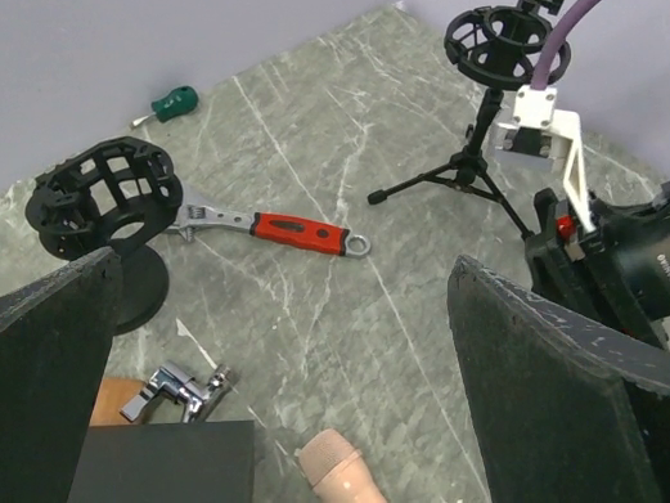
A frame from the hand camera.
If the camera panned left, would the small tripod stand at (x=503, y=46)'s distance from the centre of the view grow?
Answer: yes
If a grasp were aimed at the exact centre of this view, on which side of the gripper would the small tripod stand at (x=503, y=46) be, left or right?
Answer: right
